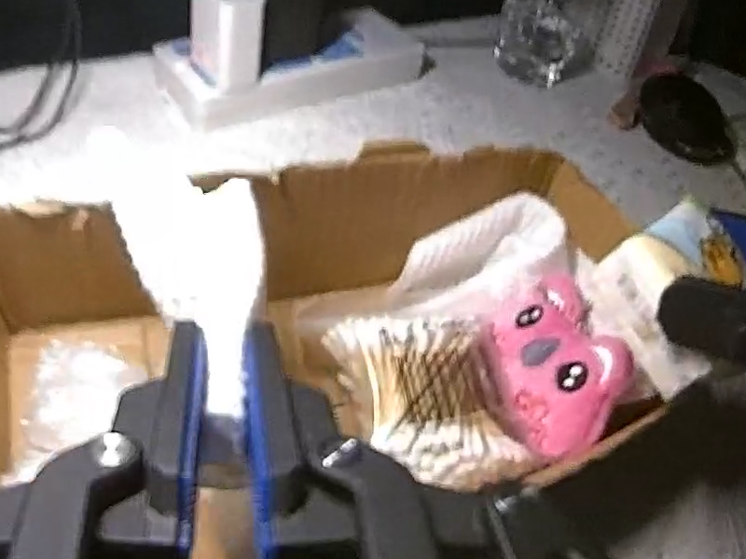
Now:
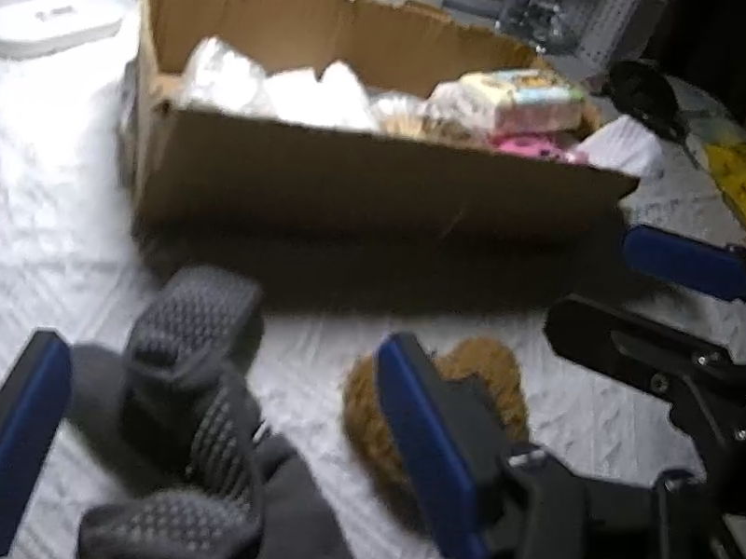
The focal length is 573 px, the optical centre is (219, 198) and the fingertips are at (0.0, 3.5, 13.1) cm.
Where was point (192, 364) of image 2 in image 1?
out of view
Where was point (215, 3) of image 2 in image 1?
[65, 241]
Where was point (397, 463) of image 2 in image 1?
out of view
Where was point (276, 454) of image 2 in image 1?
out of view
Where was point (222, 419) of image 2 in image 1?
out of view
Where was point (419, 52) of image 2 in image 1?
[390, 213]
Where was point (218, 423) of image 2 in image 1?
out of view
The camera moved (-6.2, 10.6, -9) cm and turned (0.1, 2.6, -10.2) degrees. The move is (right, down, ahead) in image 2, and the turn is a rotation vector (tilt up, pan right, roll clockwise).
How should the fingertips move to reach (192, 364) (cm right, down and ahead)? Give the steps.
In image 1: out of view, so can't triangulate
Estimated depth ≈ 15.4 cm
Right of the camera ≈ -0.8 cm
Down from the camera ≈ 4.6 cm
Offset = (right, down, depth) - fingertips = (-0.8, 4.6, 15.4) - (0.0, 3.5, 13.1) = (-0.8, 1.1, 2.3) cm
Between the fingers? no
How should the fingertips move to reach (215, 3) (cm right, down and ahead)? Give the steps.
In image 1: (65, 241)
Lens distortion: small
With the camera's turn undone = (65, 241) rotated by (-0.1, -2.6, 10.2) degrees = (31, 212)
Disparity in y = 212 - 3 = 209 px
Pixels from centre = 212 - 198 = 14 px
Depth = (focal length × move down - pixels from centre × move ahead) / disparity = (573 × 10.6 - 14 × (-9)) / 209 = (6073.8 - (-126)) / 209 = 6199.8 / 209 = 29.7 cm
Right of the camera ≈ -0.2 cm
Down from the camera ≈ -10.6 cm
Offset = (right, down, depth) - fingertips = (-0.2, -10.6, 29.7) - (0.0, 3.5, 13.1) = (-0.2, -14.1, 16.6) cm
Between the fingers? no
